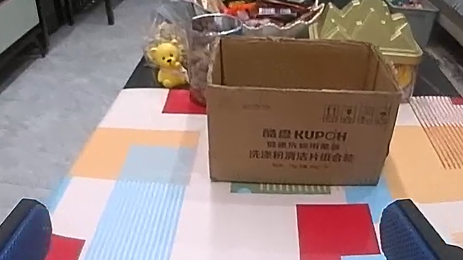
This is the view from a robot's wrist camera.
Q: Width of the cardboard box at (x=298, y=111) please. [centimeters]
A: 22.8 cm
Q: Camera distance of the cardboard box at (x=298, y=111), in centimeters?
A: 46.2 cm
